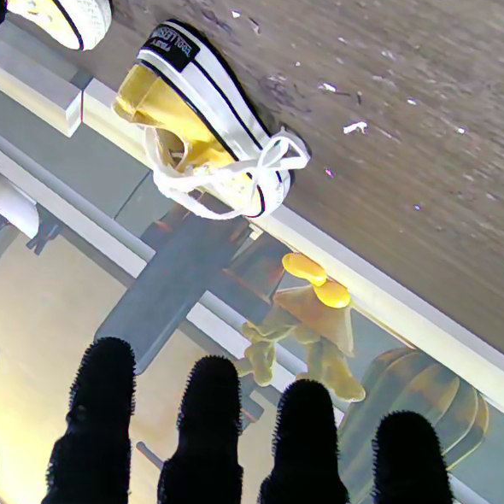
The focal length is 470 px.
To grasp the shoe at x=213, y=150, the gripper must open about nine centimetres.
The camera depth at the white shoelace at x=176, y=182 is thirty-seven centimetres.
The shoe at x=213, y=150 is at a depth of thirty-five centimetres.
